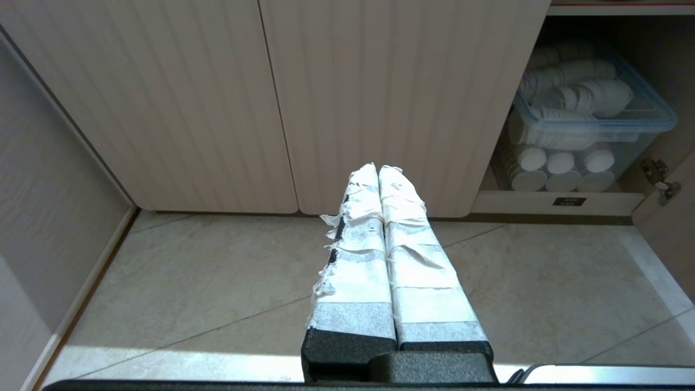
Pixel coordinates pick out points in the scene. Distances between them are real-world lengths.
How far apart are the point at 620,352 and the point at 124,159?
111.4cm

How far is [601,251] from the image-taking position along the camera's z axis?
862 millimetres

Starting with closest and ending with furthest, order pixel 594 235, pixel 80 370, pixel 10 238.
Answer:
pixel 10 238
pixel 80 370
pixel 594 235

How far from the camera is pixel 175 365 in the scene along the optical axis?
69.9 centimetres

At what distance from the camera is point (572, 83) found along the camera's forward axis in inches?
32.15

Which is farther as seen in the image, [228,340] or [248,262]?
[248,262]

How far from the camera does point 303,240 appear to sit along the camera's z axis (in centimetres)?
89.0

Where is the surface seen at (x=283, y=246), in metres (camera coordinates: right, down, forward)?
(-0.165, 0.116, 0.878)

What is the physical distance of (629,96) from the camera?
81.1 cm

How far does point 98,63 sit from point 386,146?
0.528m

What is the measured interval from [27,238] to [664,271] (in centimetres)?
135.3

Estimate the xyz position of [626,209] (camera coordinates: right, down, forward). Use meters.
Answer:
(0.674, 0.024, 0.856)

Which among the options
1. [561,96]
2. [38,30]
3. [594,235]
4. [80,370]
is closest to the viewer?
[38,30]

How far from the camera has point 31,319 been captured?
2.175ft

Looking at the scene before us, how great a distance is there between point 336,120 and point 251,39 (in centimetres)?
19.9

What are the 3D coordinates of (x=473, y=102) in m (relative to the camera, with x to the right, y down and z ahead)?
(0.217, -0.172, 0.623)

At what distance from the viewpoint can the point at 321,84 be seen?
604 mm

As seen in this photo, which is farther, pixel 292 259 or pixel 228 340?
pixel 292 259

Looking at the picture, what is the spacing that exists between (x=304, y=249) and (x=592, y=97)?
74.9 centimetres

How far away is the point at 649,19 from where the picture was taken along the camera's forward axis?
0.813 meters

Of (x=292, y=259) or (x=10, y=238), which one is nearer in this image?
(x=10, y=238)

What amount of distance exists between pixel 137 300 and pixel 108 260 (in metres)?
0.142

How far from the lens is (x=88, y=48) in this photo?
0.568 metres
